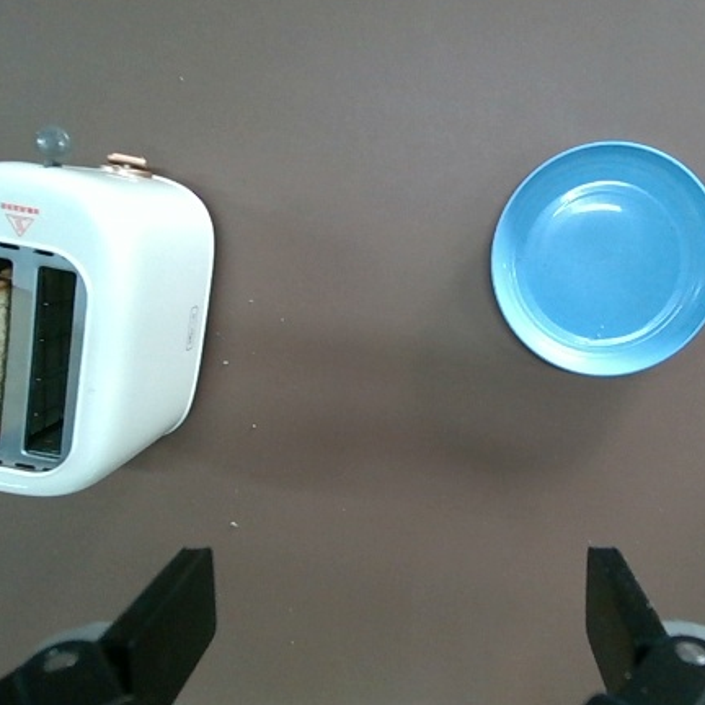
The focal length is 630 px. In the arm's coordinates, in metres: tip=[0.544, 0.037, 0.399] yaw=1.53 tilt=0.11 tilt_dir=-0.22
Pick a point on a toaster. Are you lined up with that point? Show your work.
Toaster: at (72, 323)
Going straight down, the gripper lands at: (440, 303)
Error right in the picture ~ -0.234 m
Error up in the picture ~ 0.017 m (as if seen from straight overhead; perspective puts the point's pixel below the landing spot)
Picture right, in the arm's axes = (cos(yaw), sin(yaw)) = (cos(1.53), sin(1.53)) = (0.041, 0.999)
Picture up, in the arm's axes = (-sin(yaw), cos(yaw)) = (-0.999, 0.041)
Move = error right * picture right + error up * picture up = -0.234 * (0.041, 0.999) + 0.017 * (-0.999, 0.041) = (-0.027, -0.233) m
Target = tip + move = (0.544, 0.037) + (-0.027, -0.233) = (0.517, -0.196) m
Distance to move = sqrt((-0.027)**2 + (-0.233)**2) = 0.235 m
Lined up (within 0.02 m)? 0.235 >= 0.02, so no
